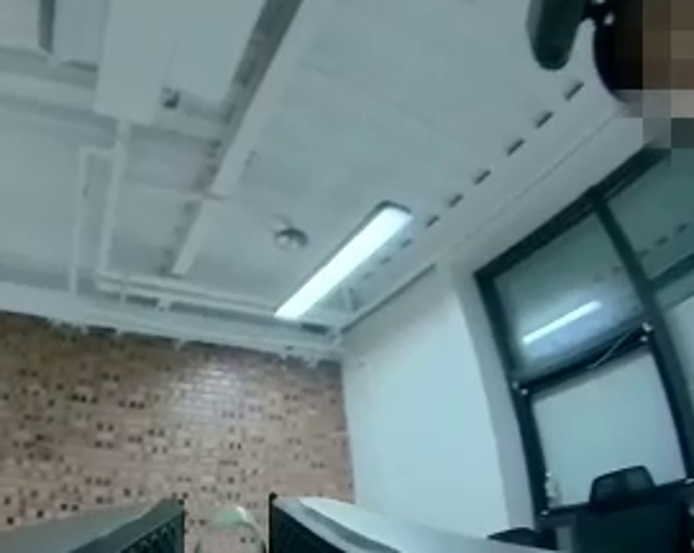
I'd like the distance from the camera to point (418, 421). It's 2.71m away.
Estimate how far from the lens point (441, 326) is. It's roughly 2.76m from the lens.
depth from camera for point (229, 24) About 1.16m.
